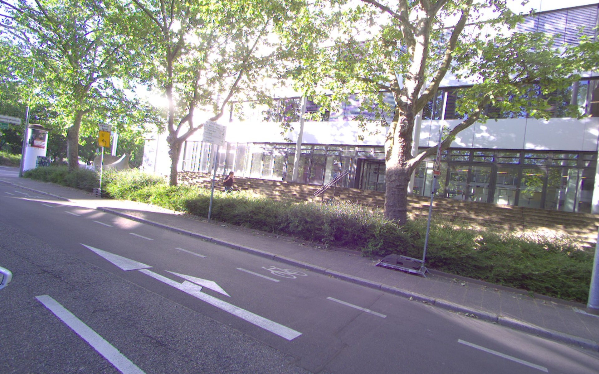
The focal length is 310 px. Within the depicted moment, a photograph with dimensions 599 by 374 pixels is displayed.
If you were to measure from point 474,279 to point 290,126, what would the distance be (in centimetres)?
864

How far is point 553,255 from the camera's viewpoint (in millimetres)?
7272

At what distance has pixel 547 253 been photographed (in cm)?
745

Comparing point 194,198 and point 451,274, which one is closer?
point 451,274

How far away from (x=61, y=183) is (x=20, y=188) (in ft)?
7.30

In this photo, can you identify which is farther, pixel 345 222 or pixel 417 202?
pixel 417 202

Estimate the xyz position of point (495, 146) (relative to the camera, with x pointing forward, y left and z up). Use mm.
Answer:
(17882, -11331, 2746)

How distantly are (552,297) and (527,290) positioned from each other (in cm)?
42

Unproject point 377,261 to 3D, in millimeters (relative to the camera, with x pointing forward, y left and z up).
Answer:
(8004, -2005, -1648)

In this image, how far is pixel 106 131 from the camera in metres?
15.3

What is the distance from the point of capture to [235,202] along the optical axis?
38.7 feet

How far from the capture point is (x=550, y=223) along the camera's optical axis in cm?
1244

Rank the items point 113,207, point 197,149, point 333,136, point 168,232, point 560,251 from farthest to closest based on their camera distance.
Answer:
point 197,149
point 333,136
point 113,207
point 168,232
point 560,251

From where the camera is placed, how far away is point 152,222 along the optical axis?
10.2m

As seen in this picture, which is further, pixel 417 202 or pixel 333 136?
pixel 333 136

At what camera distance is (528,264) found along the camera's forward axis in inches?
272

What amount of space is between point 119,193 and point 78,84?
6553 millimetres

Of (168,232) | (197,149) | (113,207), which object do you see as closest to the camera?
(168,232)

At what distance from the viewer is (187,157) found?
33290mm

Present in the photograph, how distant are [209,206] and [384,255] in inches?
278

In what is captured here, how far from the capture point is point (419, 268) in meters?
7.08

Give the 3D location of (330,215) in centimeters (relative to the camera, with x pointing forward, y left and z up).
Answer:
(901, -88, -58)

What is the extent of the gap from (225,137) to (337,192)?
8.25 metres
